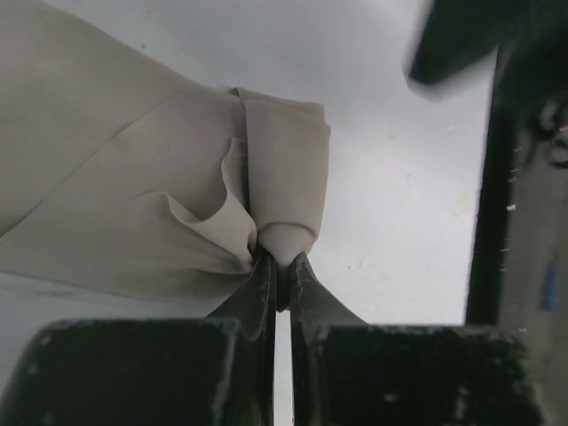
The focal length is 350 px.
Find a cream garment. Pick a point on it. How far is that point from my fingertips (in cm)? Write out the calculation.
Where the fingertips would meet: at (282, 257), depth: about 14.9 cm
Cream garment: at (146, 179), depth: about 13.0 cm
Ahead = object depth - fingertip depth = 13.0 - 14.9 = -1.9 cm
Right of the fingertips: about -5.1 cm
Down from the fingertips: about -3.1 cm
Total distance = sqrt(ahead^2 + right^2 + down^2) = sqrt((-1.9)^2 + (-5.1)^2 + (-3.1)^2) = 6.3 cm
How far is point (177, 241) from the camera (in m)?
0.131
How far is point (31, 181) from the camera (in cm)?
11.3
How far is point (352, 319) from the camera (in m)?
0.084
